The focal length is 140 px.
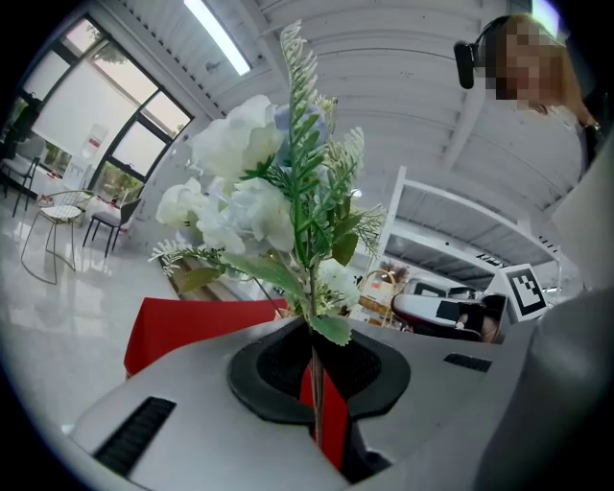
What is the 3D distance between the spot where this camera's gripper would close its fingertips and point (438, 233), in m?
1.797

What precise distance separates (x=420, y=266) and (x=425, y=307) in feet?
4.754

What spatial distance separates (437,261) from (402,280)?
1.307ft

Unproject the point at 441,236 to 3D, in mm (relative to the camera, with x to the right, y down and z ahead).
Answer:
(1402, -98, 1249)

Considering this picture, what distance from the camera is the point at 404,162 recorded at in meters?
1.756

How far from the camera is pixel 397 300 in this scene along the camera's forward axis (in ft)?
0.507

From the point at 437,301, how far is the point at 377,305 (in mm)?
347

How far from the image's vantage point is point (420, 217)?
4.016ft

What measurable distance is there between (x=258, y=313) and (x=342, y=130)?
93.63 inches

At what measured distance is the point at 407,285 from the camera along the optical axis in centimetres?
89.5

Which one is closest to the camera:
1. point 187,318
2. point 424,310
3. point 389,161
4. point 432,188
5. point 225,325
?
point 424,310

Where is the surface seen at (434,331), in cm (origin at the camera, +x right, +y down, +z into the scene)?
(13.9, 9.7, 12.0)

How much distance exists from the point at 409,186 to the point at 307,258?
3.936 feet

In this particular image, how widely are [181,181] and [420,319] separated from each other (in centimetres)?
305.4

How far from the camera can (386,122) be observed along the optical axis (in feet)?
4.394

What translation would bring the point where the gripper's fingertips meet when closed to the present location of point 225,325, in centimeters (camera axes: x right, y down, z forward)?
(-24.3, 16.8, 22.7)

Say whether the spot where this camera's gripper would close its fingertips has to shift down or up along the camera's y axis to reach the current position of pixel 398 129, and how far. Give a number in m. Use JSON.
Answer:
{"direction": "up", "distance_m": 1.491}

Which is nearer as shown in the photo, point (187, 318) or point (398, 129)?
point (187, 318)

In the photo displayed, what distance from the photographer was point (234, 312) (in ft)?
1.414

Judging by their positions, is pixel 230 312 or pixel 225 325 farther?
pixel 230 312

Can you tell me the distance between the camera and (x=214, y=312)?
0.369 meters

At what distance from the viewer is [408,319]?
0.137 m

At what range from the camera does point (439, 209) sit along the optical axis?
97.9 centimetres

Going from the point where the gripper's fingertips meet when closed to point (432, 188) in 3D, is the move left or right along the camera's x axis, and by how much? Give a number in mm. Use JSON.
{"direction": "right", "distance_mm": 885}

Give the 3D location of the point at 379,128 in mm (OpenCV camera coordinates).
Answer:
(880, -1511, 1474)

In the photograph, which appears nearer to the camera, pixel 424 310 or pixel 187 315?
pixel 424 310

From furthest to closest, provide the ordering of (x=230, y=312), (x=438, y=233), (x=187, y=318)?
(x=438, y=233), (x=230, y=312), (x=187, y=318)
